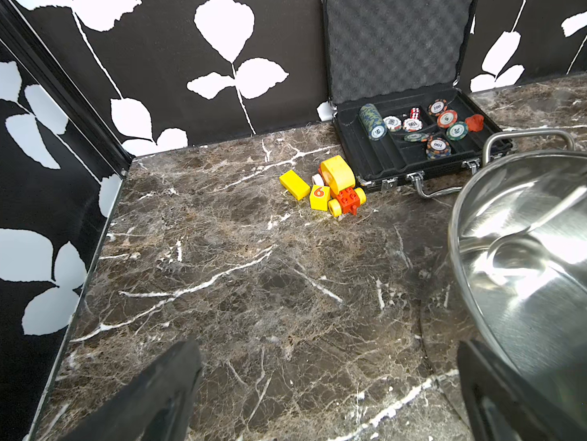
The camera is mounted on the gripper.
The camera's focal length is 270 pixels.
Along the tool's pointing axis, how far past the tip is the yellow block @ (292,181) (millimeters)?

389 millimeters

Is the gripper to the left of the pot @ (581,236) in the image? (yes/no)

yes

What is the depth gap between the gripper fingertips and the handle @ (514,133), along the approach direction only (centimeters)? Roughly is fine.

23 centimeters

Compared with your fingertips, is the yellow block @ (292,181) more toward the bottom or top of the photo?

top

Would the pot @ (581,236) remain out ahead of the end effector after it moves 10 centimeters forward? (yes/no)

yes

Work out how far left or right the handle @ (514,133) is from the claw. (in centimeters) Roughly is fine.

21 centimeters right

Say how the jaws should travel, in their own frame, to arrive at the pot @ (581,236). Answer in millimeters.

306 millimeters right, 93 millimeters down and 206 millimeters forward

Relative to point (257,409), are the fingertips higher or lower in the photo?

higher

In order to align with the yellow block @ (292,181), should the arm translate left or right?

left

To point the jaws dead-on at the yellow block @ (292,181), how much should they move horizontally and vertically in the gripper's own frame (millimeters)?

63 millimeters left and 105 millimeters down

